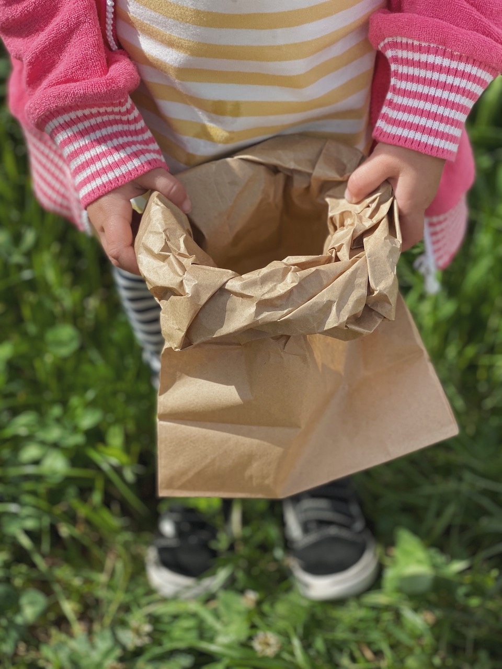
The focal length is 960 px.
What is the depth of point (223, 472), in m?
0.563
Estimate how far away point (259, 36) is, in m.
0.541
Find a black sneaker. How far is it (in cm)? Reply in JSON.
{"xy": [329, 542], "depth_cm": 76.9}
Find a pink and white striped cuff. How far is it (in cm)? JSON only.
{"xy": [104, 146], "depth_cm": 55.3}
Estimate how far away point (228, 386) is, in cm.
53.7
